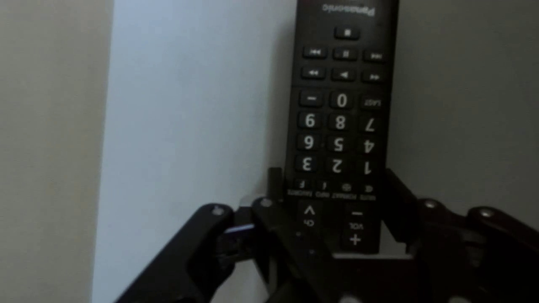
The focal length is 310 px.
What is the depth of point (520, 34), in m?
0.168
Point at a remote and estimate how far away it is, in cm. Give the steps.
Position in the image: (345, 27)
Opposite edges: (289, 120), (387, 127)
Apparent size = √((387 - 289)² + (127 - 120)²) = 98 px
Physical size ≈ 4.8 cm
Distance = focal length · physical size / apparent size = 310 · 4.8 / 98 = 15.2 cm
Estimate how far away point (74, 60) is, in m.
0.155
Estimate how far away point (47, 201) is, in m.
0.152
